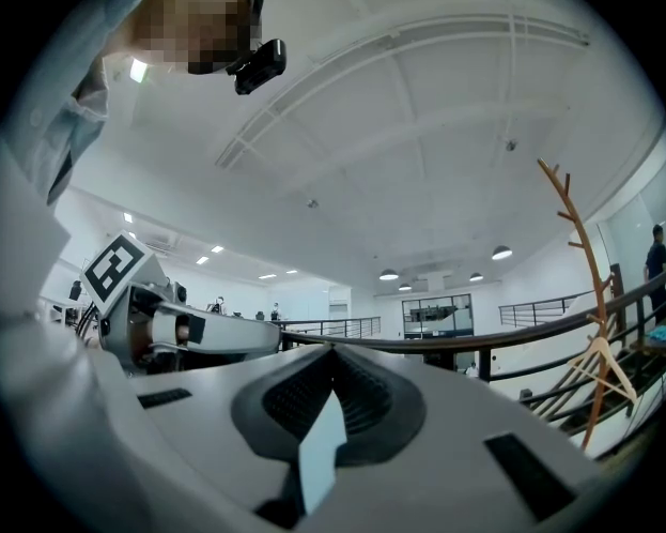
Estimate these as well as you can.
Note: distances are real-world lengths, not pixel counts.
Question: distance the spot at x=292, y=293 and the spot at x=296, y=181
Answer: roughly 430.1 centimeters

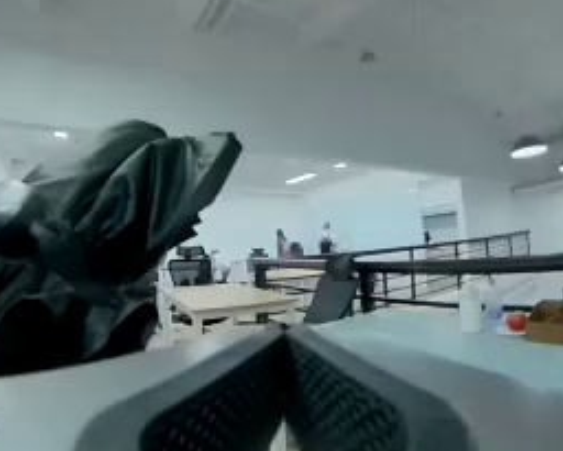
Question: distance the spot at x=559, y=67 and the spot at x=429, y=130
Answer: roughly 245.9 centimeters

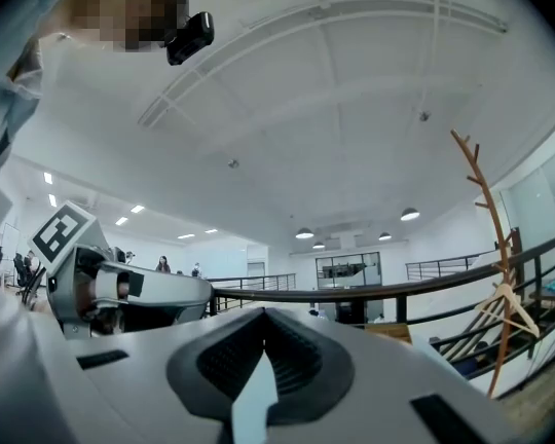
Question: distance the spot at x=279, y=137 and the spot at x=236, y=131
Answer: roughly 85.9 centimeters

